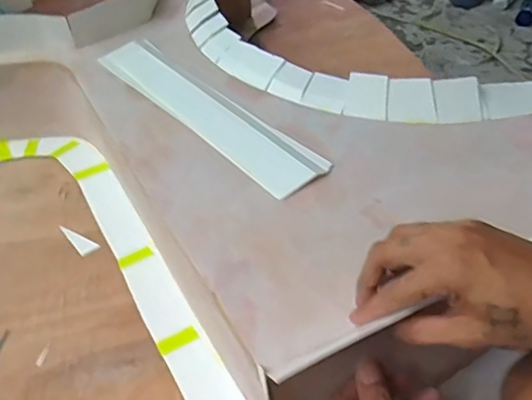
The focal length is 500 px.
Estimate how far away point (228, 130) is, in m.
0.564
